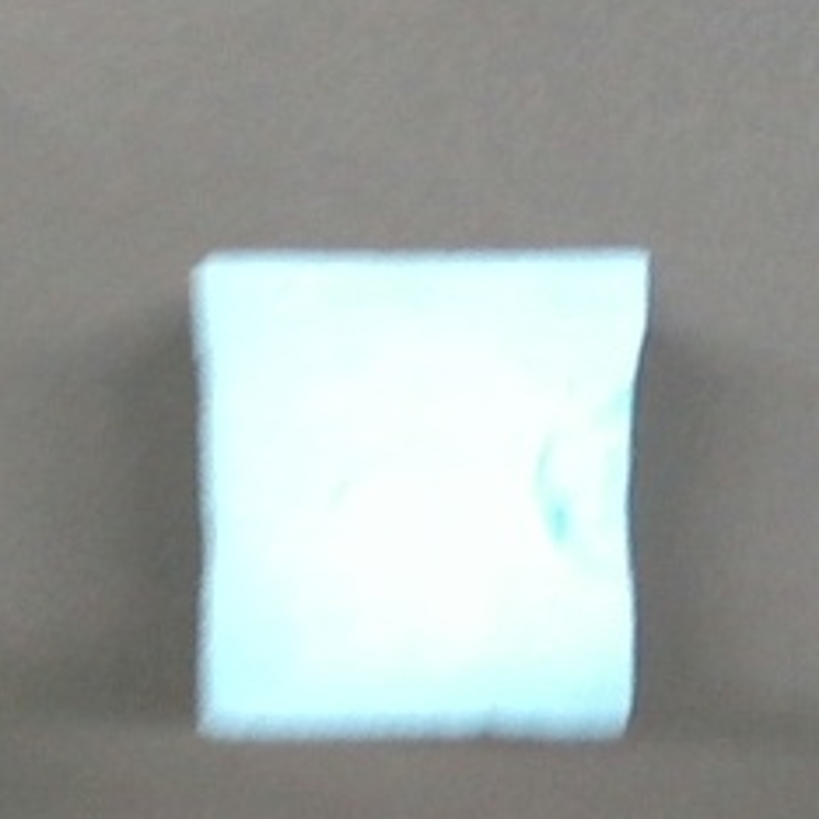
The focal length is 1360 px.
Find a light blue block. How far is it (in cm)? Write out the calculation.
Pixel: (411, 411)
Edges: (420, 253), (420, 733)
Span in pixels = 733 − 253 = 480 px
Physical span ≈ 6.4 cm
Depth = focal length × physical span / span in pixels = 1360 × 6.4 / 480 = 18.1 cm
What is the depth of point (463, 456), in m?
0.179
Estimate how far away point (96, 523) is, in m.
0.242
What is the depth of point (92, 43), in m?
0.227
